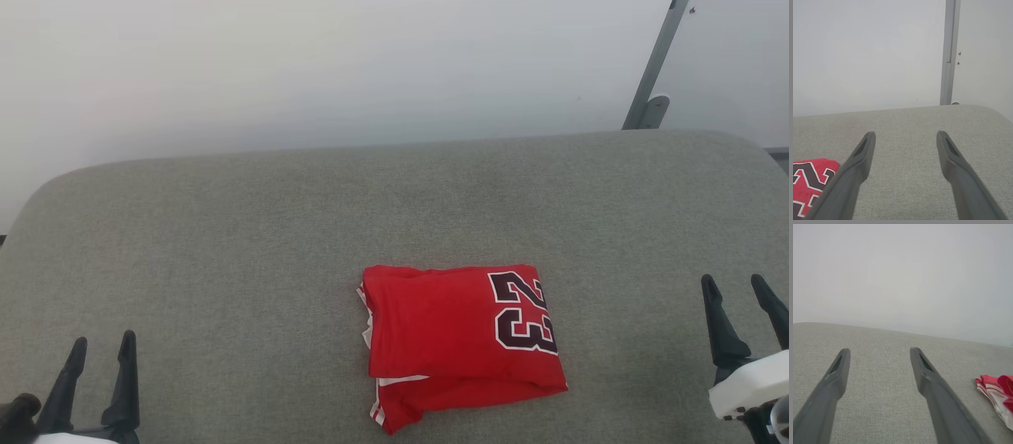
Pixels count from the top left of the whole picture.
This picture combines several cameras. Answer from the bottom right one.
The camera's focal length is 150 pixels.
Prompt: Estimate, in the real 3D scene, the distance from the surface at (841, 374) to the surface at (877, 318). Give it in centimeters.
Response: ~56.5 cm

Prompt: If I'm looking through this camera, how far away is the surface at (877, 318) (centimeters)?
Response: The depth is 63.2 cm.

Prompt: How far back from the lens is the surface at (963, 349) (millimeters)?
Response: The camera is 461 mm from the surface at (963, 349).

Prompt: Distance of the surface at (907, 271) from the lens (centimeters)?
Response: I'd estimate 56.0 cm.

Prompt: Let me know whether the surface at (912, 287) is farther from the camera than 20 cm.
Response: Yep.

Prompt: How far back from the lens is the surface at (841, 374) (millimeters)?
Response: Looks like 78 mm.

